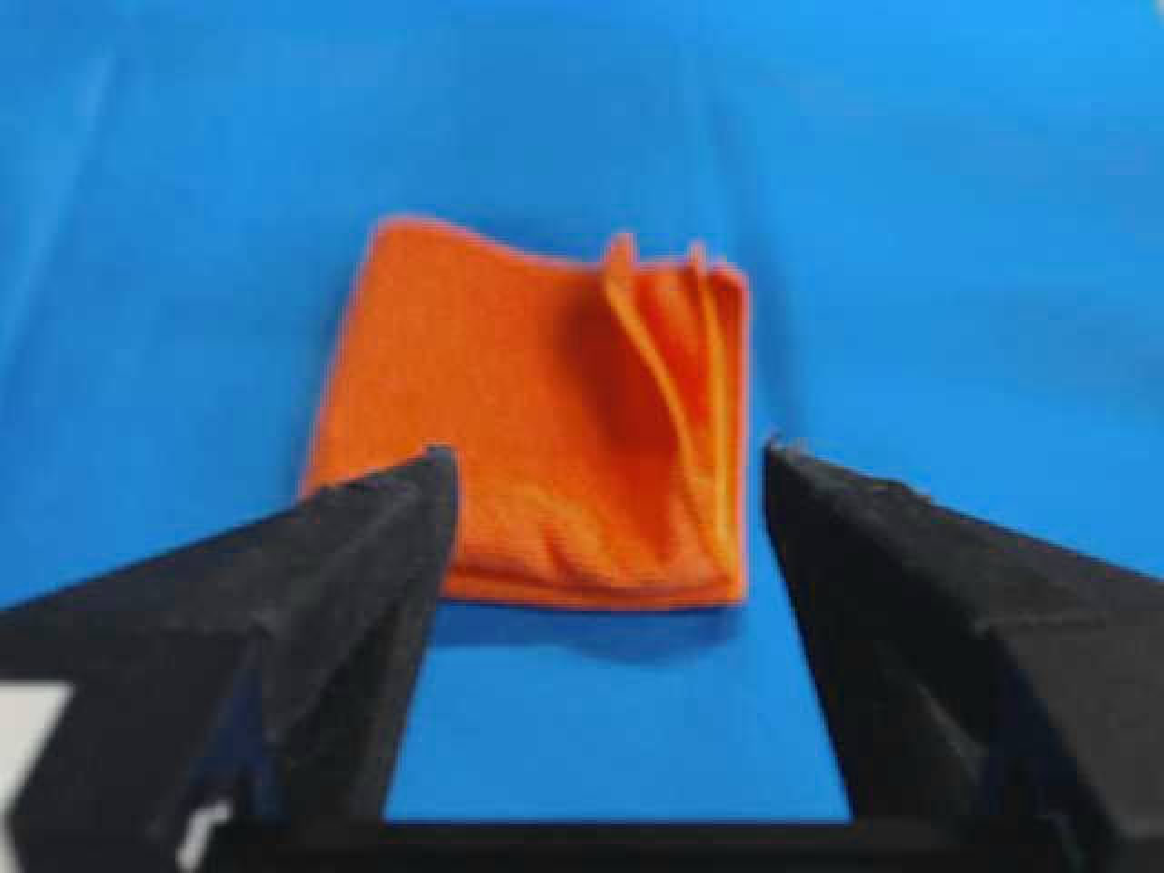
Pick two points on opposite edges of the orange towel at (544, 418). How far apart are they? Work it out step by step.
Actual span ≈ 15.0 cm
Endpoints: (321, 402), (747, 433)
Span in the image = √((747 − 321)² + (433 − 402)²) = 427 px
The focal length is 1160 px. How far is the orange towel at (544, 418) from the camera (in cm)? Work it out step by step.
Distance = focal length × actual span / span in the image = 1160 × 15.0 / 427 = 40.7 cm
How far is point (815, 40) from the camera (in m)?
0.54
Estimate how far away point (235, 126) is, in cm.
50.2
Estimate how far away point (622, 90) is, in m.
0.52
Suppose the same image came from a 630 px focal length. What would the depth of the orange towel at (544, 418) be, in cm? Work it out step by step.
Distance = focal length × actual span / span in the image = 630 × 15.0 / 427 = 22.1 cm
